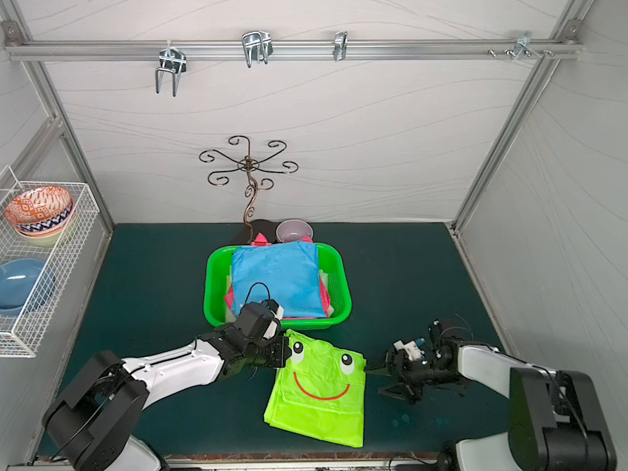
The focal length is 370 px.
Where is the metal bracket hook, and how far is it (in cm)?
(522, 45), 77.8 cm
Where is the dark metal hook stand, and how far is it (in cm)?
(219, 177), 87.3 cm
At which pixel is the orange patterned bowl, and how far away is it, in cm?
(36, 211), 74.6 cm
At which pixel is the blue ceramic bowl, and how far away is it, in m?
(14, 286), 0.677 m
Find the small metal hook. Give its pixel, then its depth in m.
(339, 51), 0.791 m
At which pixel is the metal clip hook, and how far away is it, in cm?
(254, 41), 77.3 cm
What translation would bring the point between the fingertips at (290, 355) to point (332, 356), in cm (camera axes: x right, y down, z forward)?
10.6, 1.1, 3.4
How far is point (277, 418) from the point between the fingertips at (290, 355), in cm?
14.2
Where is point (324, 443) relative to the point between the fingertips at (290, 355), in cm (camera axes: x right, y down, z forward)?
7.2, 17.8, -6.1
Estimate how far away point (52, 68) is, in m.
0.87
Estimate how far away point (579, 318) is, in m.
0.79
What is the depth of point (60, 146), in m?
0.99
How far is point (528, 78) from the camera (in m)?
0.90
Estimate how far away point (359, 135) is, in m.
1.00
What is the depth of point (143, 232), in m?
1.22
